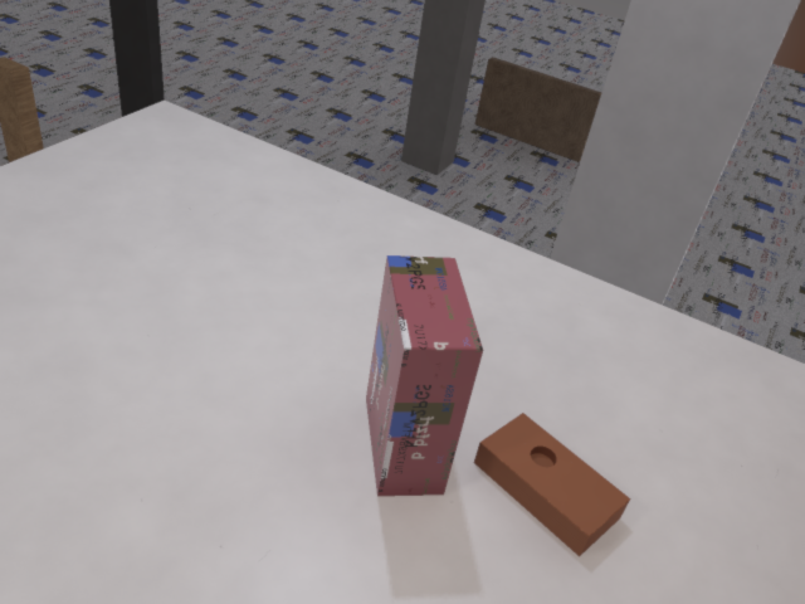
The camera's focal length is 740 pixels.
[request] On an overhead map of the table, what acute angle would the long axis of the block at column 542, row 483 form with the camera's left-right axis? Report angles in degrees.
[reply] 47 deg.
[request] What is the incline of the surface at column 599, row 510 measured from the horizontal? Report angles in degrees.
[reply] 0 deg.
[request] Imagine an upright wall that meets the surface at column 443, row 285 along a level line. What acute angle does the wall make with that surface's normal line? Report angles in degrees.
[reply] 0 deg.
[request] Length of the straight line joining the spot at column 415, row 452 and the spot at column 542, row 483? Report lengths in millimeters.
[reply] 100 mm.
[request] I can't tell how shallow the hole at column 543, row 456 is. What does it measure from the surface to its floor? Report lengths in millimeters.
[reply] 9 mm.
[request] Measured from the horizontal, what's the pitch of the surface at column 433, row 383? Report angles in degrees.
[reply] 90 deg.
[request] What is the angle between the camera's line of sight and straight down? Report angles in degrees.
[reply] 52 deg.
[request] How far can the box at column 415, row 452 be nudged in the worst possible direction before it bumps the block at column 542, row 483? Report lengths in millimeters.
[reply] 29 mm.
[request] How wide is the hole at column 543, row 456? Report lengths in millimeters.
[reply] 20 mm.
